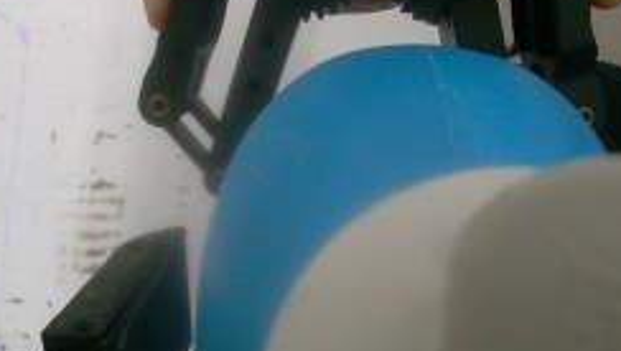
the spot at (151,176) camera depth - 15 inches
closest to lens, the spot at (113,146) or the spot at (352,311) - the spot at (352,311)
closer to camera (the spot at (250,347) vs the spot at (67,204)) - the spot at (250,347)
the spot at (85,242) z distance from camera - 14 inches
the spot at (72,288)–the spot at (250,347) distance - 13 inches
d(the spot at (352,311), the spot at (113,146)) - 14 inches
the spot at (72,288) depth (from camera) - 14 inches
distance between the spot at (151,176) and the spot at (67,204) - 2 inches
